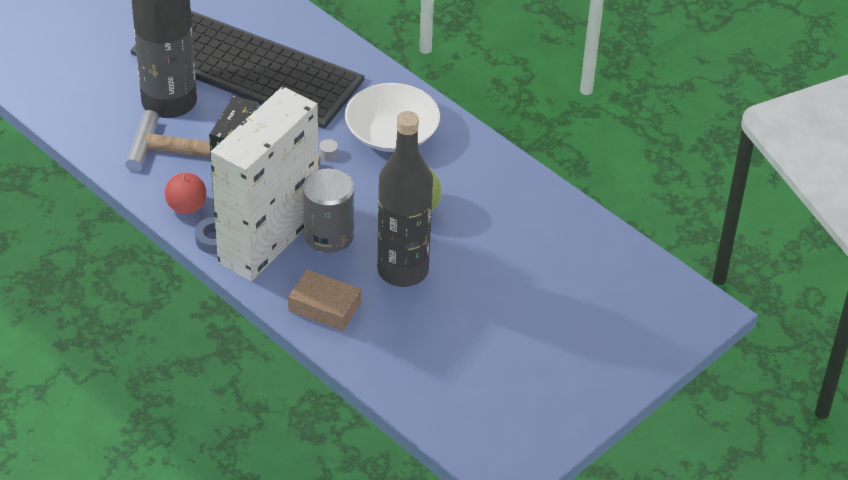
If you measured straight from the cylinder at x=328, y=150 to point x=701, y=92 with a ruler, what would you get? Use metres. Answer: 1.64 m
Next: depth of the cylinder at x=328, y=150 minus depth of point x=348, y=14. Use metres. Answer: -1.58 m
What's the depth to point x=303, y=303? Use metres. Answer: 2.91 m
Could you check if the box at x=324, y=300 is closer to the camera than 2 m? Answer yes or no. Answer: no
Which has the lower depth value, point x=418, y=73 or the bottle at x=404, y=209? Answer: the bottle at x=404, y=209
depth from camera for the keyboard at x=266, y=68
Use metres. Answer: 3.27 m
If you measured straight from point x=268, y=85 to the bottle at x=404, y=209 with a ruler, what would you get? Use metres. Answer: 0.48 m
